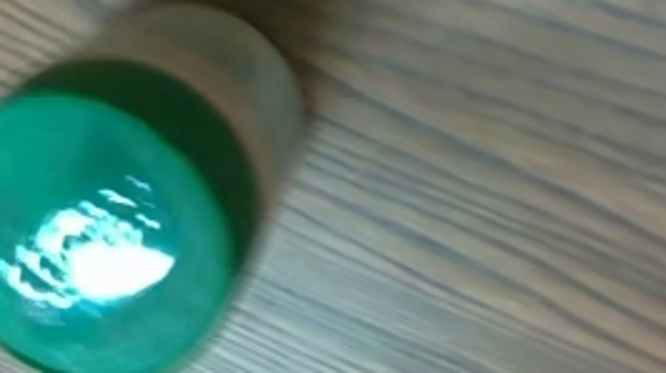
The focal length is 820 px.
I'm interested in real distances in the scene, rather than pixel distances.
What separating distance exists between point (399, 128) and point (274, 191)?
0.177ft

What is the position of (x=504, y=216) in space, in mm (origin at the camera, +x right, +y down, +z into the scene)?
(46, 8, 232)

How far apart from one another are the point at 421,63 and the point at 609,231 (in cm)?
6.8

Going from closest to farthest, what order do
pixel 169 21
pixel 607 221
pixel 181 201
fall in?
pixel 181 201
pixel 169 21
pixel 607 221

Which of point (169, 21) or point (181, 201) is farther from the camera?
point (169, 21)

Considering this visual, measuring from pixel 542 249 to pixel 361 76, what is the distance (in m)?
0.069

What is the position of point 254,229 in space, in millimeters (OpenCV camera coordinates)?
(-16, 8, 162)

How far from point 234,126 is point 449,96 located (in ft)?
0.254

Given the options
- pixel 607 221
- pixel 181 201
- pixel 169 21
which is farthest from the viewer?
pixel 607 221

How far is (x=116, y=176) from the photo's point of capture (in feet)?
0.470

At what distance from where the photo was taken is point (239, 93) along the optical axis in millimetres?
175

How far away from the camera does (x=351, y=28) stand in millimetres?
215

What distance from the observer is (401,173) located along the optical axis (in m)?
0.230

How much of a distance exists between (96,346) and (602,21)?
14.2cm

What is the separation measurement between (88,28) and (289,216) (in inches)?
3.13

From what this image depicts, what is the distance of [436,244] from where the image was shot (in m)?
0.237

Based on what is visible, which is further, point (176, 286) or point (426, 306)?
point (426, 306)

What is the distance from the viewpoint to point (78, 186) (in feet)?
0.473

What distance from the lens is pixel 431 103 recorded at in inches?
8.70

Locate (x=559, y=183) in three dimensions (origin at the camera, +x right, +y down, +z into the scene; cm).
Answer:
(5.9, -0.1, 22.6)

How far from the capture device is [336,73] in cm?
22.1

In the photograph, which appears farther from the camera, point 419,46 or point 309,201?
point 309,201

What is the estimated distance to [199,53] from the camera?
17.6 centimetres
